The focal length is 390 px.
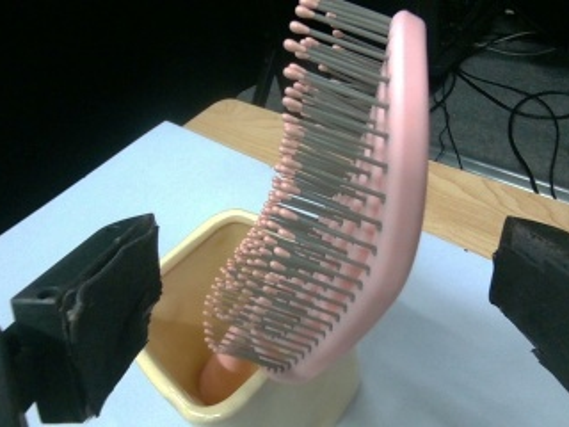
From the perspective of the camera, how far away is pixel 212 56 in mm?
1295

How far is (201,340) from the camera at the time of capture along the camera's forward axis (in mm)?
219

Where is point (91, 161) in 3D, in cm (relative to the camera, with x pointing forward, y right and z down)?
(116.4, -58.2, -15.8)

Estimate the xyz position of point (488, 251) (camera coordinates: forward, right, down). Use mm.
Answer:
(291, 154, 29)

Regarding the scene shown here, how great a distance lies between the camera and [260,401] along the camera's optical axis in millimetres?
137

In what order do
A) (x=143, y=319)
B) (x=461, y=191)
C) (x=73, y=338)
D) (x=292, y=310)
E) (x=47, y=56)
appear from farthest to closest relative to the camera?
(x=47, y=56), (x=461, y=191), (x=292, y=310), (x=143, y=319), (x=73, y=338)

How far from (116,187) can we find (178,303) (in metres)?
0.270

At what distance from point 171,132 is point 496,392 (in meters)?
0.420

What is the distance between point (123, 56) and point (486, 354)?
117.2 cm

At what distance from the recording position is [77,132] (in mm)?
1097

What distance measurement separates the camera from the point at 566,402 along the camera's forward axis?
19.8 centimetres

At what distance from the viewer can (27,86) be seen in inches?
37.76

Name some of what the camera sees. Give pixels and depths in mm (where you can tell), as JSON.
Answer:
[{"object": "cup", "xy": [328, 394], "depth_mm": 183}, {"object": "hairbrush", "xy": [354, 178]}]

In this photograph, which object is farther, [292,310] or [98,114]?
[98,114]

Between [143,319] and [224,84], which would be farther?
[224,84]

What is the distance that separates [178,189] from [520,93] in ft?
4.484

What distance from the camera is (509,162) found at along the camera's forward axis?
1126mm

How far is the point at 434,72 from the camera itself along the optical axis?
4.624 feet
